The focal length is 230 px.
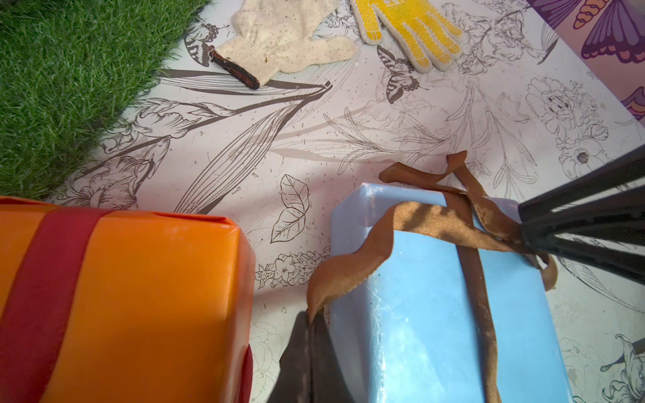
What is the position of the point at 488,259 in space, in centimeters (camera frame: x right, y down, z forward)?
(11.5, 3.7, 14.7)

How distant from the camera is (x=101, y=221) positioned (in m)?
0.092

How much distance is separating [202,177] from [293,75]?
15.8cm

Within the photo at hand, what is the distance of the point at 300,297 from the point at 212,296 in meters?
0.122

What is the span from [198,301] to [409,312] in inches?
4.39

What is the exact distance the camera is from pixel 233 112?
24.6cm

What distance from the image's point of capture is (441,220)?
14.6 cm

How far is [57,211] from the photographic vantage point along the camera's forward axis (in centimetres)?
9.2

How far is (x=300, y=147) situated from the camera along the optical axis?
24.6 centimetres

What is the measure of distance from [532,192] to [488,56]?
0.703 ft

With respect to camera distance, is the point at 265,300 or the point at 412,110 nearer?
the point at 265,300

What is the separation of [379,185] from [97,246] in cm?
14.8

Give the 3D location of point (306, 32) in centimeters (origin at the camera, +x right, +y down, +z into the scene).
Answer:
(-0.8, -19.9, 29.0)

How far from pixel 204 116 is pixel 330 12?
0.224m

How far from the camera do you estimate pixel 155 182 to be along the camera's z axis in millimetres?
209

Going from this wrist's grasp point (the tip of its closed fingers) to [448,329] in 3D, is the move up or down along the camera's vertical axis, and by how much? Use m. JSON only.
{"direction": "down", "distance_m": 0.021}

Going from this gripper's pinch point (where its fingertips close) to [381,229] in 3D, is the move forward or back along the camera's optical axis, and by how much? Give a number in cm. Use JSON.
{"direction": "forward", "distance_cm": 4.1}

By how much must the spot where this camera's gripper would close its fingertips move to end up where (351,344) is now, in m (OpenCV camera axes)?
(0.024, 0.033, 0.042)

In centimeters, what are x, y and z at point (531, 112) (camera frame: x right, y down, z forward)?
(32.2, -11.7, 33.1)

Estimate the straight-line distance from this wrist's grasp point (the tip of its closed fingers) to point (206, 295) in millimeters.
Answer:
45

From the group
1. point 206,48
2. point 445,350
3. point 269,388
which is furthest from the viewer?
point 206,48

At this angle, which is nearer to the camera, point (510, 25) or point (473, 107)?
point (473, 107)

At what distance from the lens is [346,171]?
9.73 inches

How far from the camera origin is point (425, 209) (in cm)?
14.6

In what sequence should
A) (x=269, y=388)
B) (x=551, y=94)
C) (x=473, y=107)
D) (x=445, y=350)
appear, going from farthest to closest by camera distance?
(x=551, y=94), (x=473, y=107), (x=269, y=388), (x=445, y=350)

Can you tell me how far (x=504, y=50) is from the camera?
0.367 m
